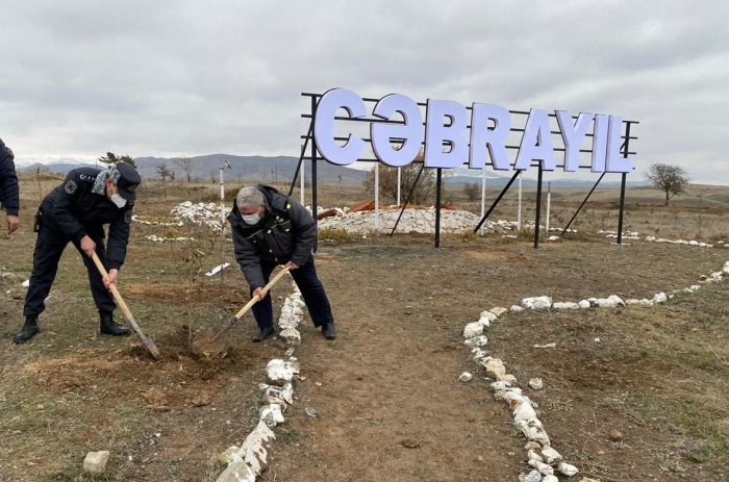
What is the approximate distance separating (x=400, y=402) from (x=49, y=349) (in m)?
3.17

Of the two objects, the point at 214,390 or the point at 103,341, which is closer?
the point at 214,390

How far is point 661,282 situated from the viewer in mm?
8688

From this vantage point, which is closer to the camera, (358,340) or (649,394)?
(649,394)

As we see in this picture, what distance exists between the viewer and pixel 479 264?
32.0ft

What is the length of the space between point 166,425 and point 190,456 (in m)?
0.43

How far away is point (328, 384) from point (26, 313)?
3004 millimetres

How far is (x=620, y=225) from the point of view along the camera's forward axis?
46.0ft

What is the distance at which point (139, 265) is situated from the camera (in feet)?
27.8

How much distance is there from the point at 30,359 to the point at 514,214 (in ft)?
94.5

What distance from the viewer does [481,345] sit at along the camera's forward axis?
16.6 ft

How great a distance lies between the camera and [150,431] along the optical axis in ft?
10.3

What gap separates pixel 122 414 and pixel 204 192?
103 feet

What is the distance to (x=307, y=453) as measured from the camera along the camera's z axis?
10.2 feet

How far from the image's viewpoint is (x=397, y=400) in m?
3.91

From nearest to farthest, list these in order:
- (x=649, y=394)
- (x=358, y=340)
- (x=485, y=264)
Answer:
(x=649, y=394), (x=358, y=340), (x=485, y=264)

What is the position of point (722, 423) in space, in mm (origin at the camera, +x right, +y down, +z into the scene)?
(2512, 1280, 3406)

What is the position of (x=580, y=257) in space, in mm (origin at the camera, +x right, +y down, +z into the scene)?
(5013, 387, 11250)

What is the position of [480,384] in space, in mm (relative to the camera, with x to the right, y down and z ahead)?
(1014, 1255, 4234)

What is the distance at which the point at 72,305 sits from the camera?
5.70m

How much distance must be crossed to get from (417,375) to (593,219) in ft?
86.5

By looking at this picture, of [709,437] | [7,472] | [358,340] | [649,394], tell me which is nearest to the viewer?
[7,472]

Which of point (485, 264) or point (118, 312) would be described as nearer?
point (118, 312)
